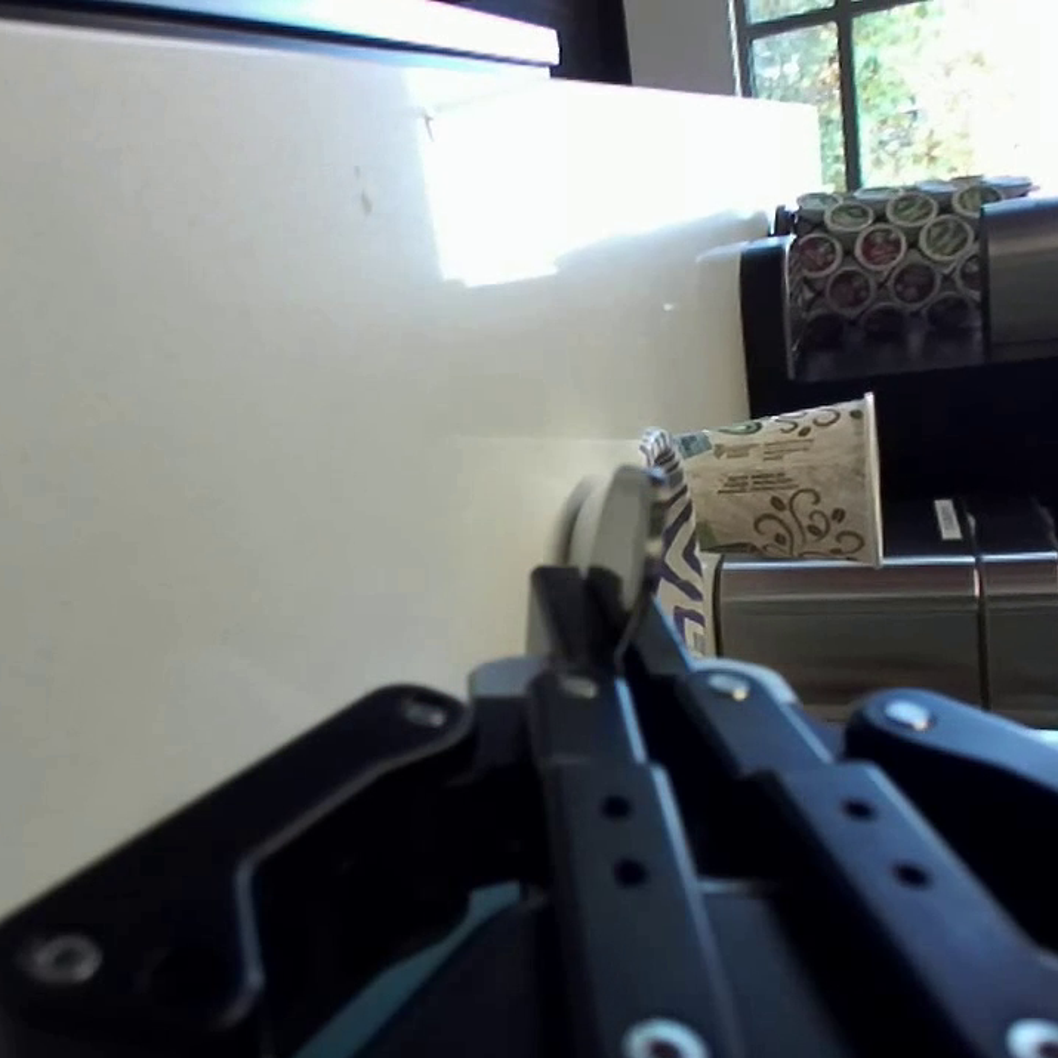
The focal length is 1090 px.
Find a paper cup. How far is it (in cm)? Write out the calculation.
Pixel: (782, 471)
Endpoints: (771, 417), (801, 556)
Span in pixels = sqrt((801 - 771)^2 + (556 - 417)^2) = 142 px
Physical span ≈ 7.1 cm
Distance from the camera = focal length * physical span / span in pixels = 1090 * 7.1 / 142 = 54.5 cm
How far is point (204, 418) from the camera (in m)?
0.219
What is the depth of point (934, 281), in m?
1.115
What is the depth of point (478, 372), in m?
0.364
